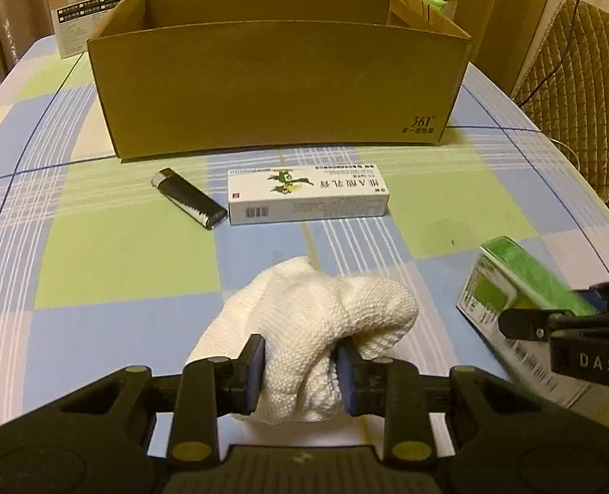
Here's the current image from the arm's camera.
Prompt: Which is at a greater distance from the camera, the surface at x=375, y=21 or the surface at x=549, y=327?
Response: The surface at x=375, y=21 is deeper.

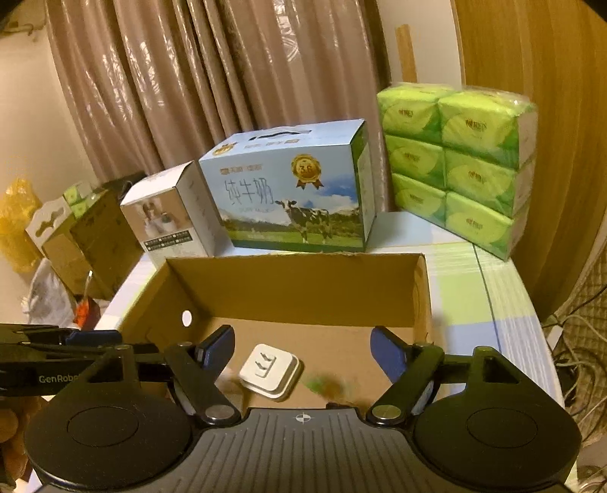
Prompt: Which is at a greater distance from the camera, the surface at x=279, y=394 or the surface at x=334, y=79?
Response: The surface at x=334, y=79 is deeper.

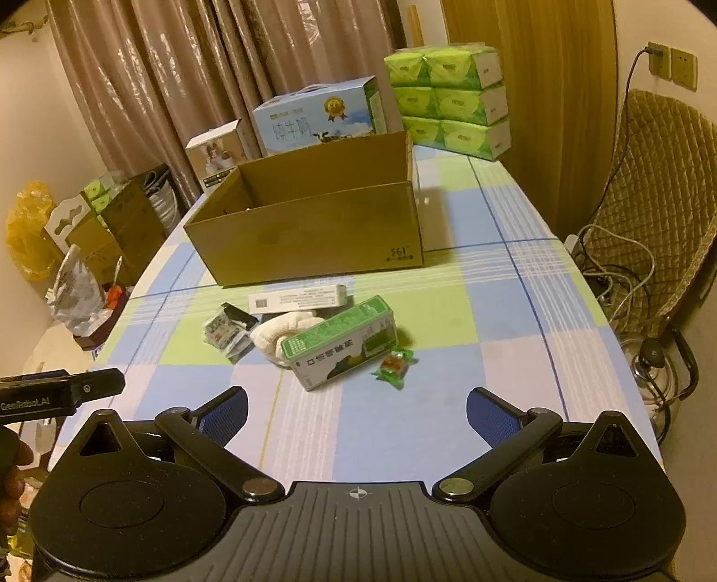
Prompt: Which is at a greater distance from the camera, the surface at x=416, y=305 or the surface at x=366, y=74?
Response: The surface at x=366, y=74 is deeper.

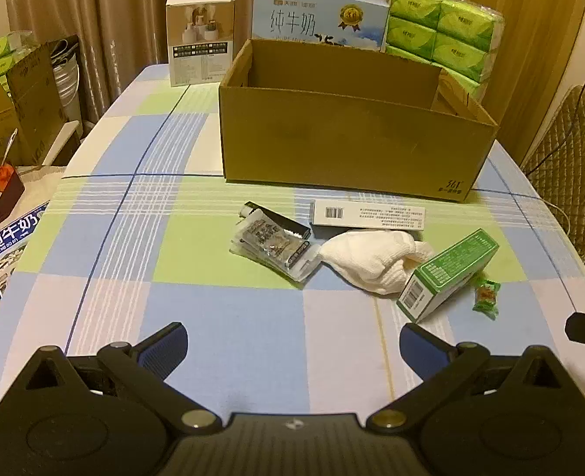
Prompt: Which is at a greater distance from the camera, the surface at x=72, y=350 or the surface at x=392, y=163?
Response: The surface at x=392, y=163 is deeper.

